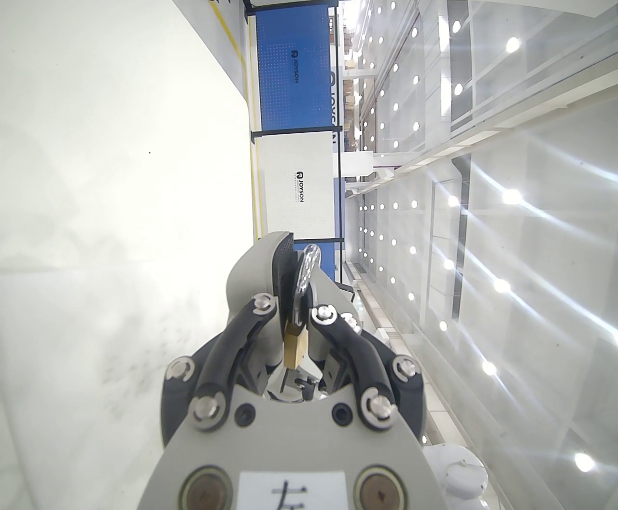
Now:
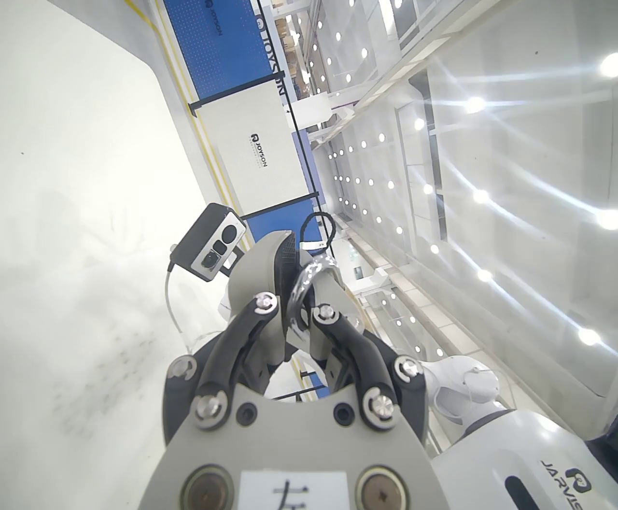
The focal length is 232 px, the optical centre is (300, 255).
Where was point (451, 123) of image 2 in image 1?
[484, 208]
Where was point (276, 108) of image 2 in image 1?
[325, 154]
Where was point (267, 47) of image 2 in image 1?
[332, 101]
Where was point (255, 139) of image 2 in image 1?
[299, 176]
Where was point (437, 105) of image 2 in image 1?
[474, 188]
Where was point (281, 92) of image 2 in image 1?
[333, 141]
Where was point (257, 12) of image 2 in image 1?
[333, 69]
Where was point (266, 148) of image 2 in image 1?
[307, 186]
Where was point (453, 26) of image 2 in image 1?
[506, 123]
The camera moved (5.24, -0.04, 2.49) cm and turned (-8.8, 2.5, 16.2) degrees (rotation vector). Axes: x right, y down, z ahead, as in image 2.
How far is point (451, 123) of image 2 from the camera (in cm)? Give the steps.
Match in image 1: (484, 208)
Lens distortion: too large to triangulate
Estimated depth ≈ 356.0 cm
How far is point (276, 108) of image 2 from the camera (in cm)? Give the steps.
Match in image 1: (325, 154)
Lens distortion: small
Without the rotation = (325, 154) rotated by (8.8, -2.5, -16.2) degrees = (280, 107)
Shift in x = 280 - 276 = 4 px, too small to triangulate
Estimated depth ≈ 248.9 cm
